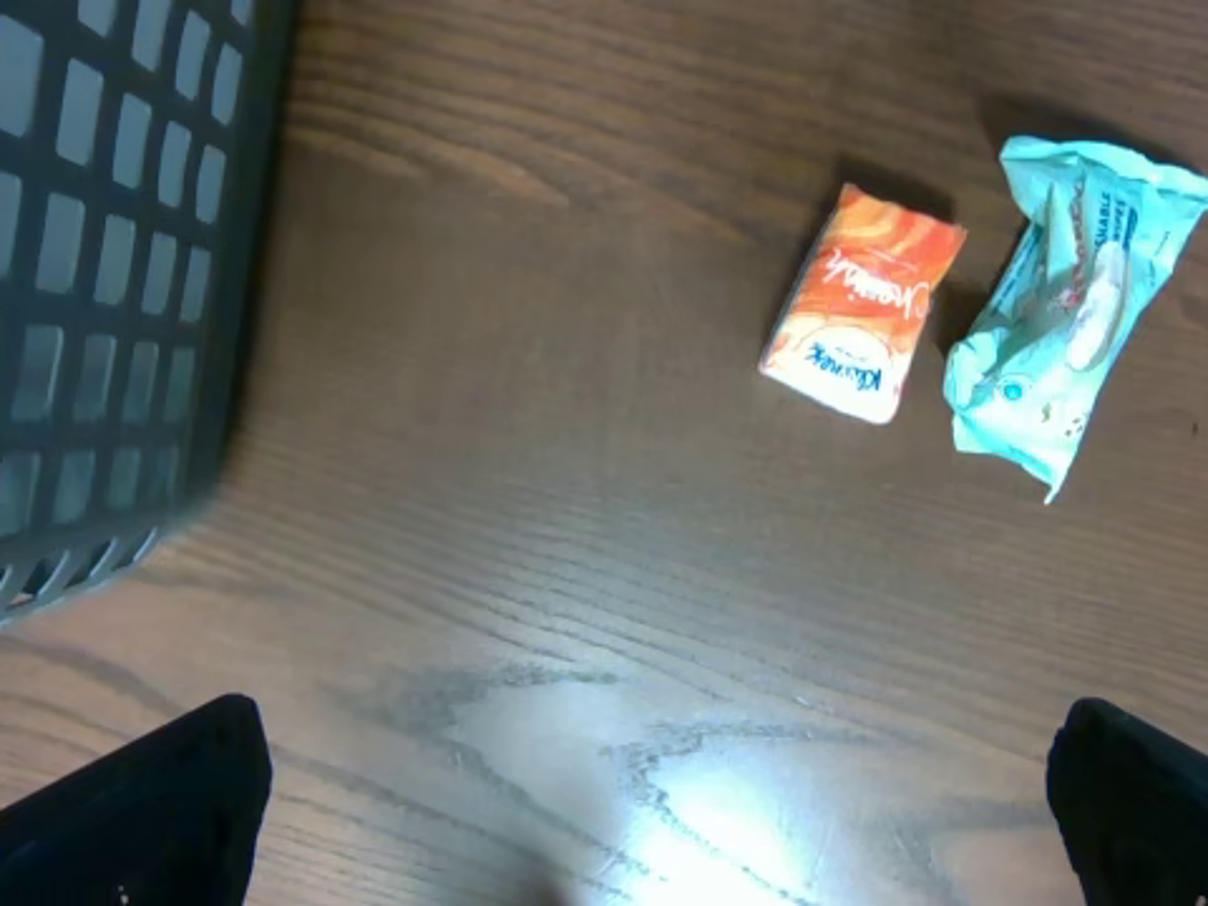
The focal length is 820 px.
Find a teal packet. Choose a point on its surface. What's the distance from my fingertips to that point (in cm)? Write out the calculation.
Where the fingertips would meet: at (647, 743), depth ≈ 9.5 cm
Teal packet: at (1111, 205), depth ≈ 26.9 cm
Ahead = object depth - fingertip depth = 26.9 - 9.5 = 17.4 cm
Right of the fingertips ≈ 15.2 cm
Down from the fingertips ≈ -11.6 cm
Total distance = sqrt(ahead^2 + right^2 + down^2) = sqrt(17.4^2 + 15.2^2 + (-11.6)^2) = 25.9 cm
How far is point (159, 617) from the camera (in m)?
0.350
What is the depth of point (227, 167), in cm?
29.4
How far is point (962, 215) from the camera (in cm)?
31.4
